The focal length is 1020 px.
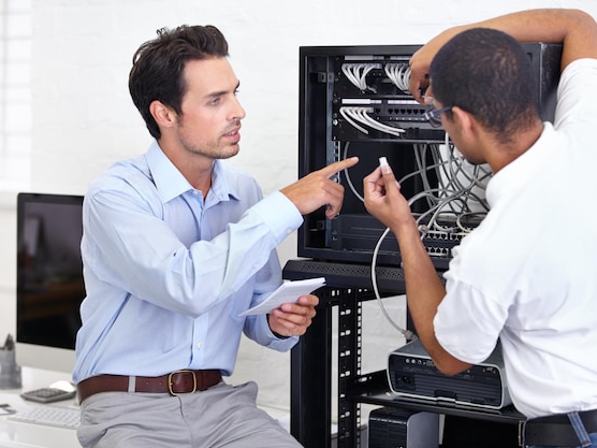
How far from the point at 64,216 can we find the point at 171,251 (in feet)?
3.03

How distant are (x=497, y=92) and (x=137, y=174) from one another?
0.82m

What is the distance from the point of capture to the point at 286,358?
2.78 metres

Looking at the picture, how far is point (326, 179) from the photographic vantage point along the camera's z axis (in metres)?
1.88

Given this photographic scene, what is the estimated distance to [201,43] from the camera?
2.06 meters

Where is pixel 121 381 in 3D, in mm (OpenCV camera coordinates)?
(-347, 310, 1992)

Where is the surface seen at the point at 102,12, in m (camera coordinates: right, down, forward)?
(-0.58, -0.63, 3.02)

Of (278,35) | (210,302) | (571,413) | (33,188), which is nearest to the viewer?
(571,413)

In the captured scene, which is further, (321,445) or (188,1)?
(188,1)

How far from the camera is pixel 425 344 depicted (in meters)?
1.65

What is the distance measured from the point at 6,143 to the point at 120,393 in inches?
98.4

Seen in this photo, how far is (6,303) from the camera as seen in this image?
3.93 meters

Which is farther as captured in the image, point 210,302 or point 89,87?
point 89,87

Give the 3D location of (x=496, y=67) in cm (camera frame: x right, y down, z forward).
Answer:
(29, -23, 148)

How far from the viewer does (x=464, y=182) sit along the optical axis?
210 cm

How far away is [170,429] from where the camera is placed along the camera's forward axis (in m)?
1.95

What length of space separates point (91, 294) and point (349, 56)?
0.70 meters

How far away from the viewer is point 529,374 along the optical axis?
60.6 inches

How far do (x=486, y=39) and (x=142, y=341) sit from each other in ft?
3.03

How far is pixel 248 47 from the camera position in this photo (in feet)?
9.00

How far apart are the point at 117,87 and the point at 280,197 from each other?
1262mm

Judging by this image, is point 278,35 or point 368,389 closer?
point 368,389

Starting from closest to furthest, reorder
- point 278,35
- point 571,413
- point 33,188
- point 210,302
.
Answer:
point 571,413
point 210,302
point 278,35
point 33,188
